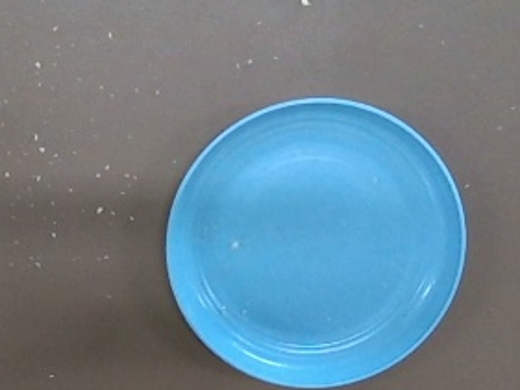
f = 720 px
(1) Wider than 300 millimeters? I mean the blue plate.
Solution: nope
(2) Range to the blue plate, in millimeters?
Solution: 494
